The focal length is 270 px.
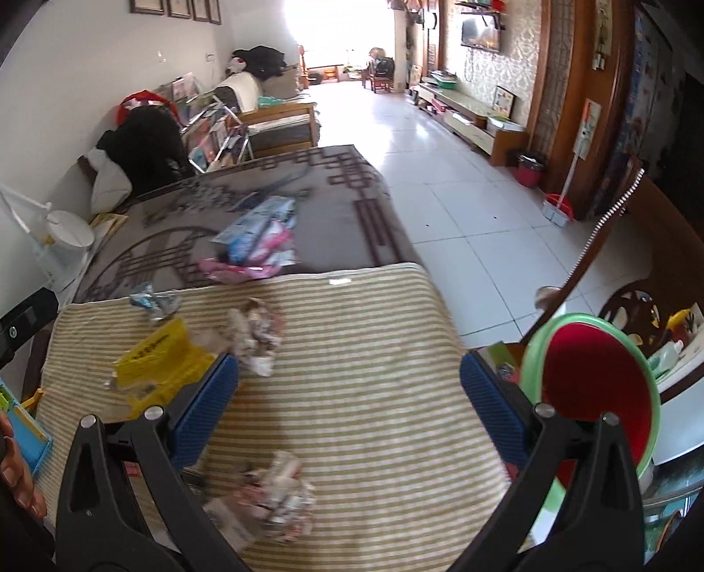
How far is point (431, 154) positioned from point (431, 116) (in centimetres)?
127.5

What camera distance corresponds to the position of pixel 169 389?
0.208 m

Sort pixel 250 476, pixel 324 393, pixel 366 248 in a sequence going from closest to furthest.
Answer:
pixel 250 476, pixel 324 393, pixel 366 248

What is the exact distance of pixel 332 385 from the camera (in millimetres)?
274

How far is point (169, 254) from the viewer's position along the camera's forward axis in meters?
0.424

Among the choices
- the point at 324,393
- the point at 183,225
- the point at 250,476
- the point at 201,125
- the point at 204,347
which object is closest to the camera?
the point at 250,476

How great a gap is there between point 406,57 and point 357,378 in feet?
16.687

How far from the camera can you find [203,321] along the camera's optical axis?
329mm

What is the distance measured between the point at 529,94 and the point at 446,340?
8.676ft

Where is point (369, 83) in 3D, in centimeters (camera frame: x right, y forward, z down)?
(31.6, 389.3, -361.9)

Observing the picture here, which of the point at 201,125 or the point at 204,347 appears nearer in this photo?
the point at 204,347

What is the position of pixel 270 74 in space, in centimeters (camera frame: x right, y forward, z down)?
(-92.9, 232.5, -240.6)

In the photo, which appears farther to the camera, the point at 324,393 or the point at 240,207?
the point at 240,207

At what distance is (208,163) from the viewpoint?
44.82 inches

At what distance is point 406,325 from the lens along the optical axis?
314mm

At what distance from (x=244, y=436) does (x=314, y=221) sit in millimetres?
341

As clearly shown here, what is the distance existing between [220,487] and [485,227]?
175.9 cm

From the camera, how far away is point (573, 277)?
0.452 metres

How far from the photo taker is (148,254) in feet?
1.405

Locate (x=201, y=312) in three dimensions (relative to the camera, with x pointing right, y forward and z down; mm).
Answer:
(-210, 339, 38)

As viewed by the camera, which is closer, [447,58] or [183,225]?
[183,225]

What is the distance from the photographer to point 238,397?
26.5 cm

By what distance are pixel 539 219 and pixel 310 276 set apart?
6.284 feet
